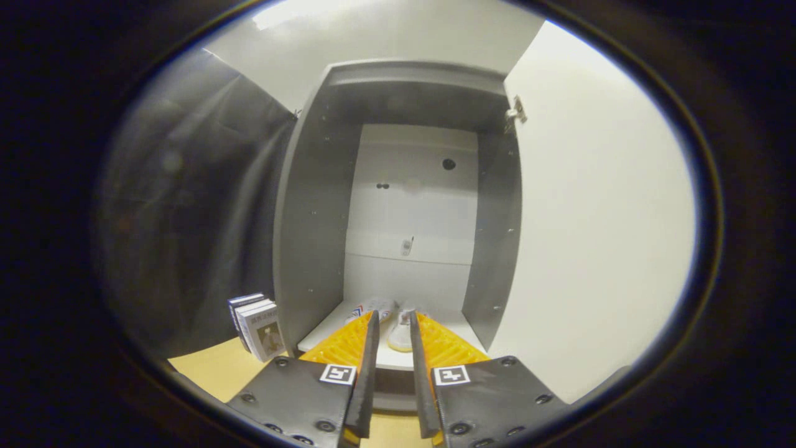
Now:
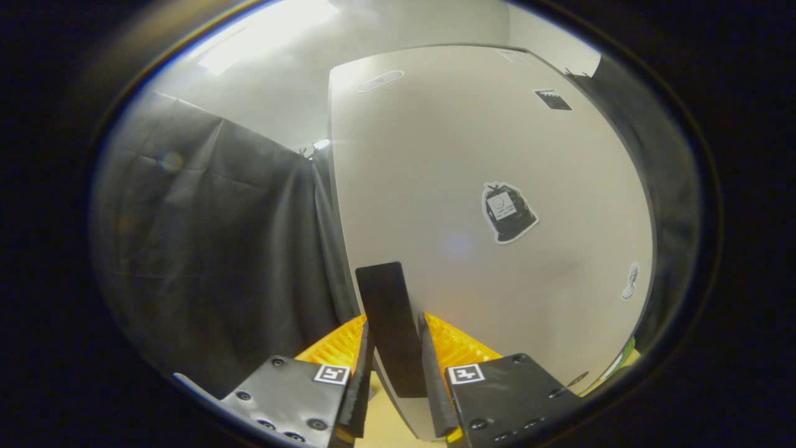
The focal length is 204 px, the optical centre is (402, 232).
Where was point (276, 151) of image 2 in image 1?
[273, 108]
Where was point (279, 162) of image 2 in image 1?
[272, 118]
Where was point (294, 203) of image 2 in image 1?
[272, 156]
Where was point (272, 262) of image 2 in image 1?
[235, 205]
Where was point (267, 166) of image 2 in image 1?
[261, 119]
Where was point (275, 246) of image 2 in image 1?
[242, 192]
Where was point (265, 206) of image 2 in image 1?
[246, 154]
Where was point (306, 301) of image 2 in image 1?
[253, 247]
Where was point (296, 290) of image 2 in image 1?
[247, 234]
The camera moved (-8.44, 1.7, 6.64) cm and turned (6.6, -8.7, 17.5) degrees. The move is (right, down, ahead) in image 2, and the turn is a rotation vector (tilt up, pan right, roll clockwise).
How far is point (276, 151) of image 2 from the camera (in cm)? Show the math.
In image 1: (273, 108)
Lens distortion: too large to triangulate
Depth ≈ 72.3 cm
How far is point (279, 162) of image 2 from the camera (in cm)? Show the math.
In image 1: (272, 118)
Lens distortion: too large to triangulate
Depth ≈ 73.6 cm
